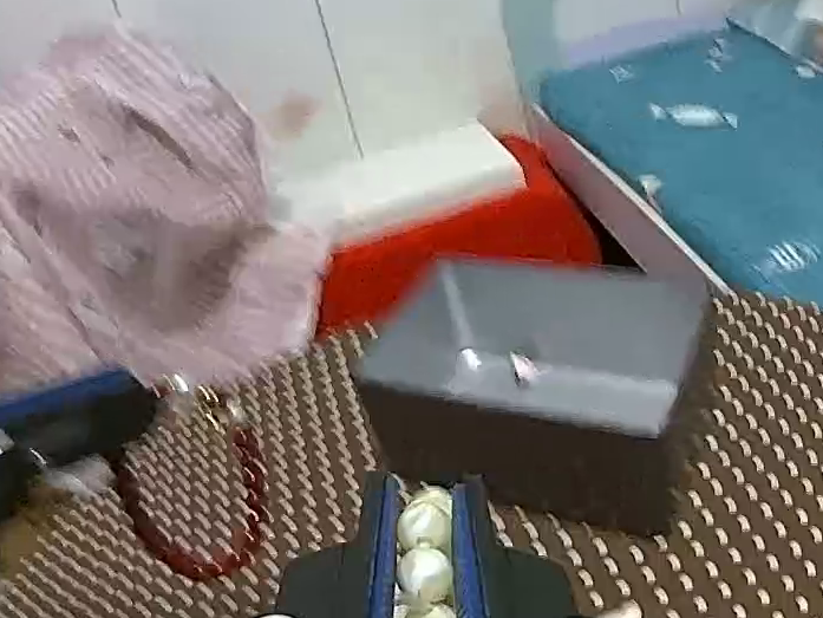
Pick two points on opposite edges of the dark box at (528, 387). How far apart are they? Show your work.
Real size ≈ 11.4 cm
Edges: (501, 501), (557, 267)
Size in the image = sqrt((557 - 501)^2 + (501 - 267)^2) = 241 px
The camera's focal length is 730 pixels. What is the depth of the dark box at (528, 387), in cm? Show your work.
Distance = focal length * real size / size in the image = 730 * 11.4 / 241 = 34.5 cm
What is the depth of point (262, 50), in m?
1.423
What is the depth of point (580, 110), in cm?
137.4
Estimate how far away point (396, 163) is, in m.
1.488
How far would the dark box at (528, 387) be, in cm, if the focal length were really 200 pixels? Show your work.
Distance = focal length * real size / size in the image = 200 * 11.4 / 241 = 9.5 cm
